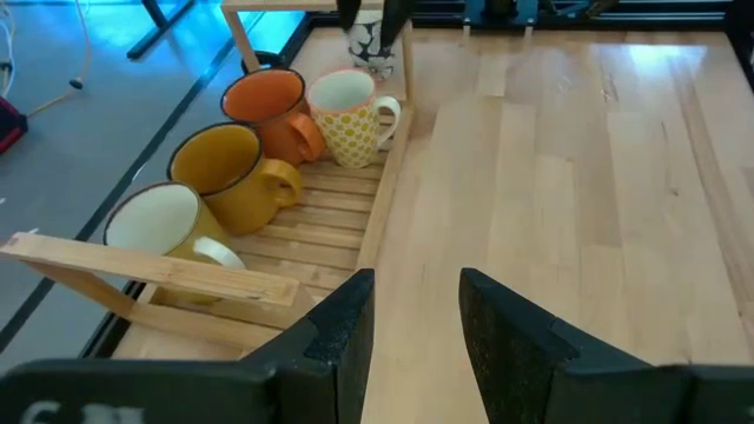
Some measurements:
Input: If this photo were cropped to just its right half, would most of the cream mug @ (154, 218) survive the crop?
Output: no
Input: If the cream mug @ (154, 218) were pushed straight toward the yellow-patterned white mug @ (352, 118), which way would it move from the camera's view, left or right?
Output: right
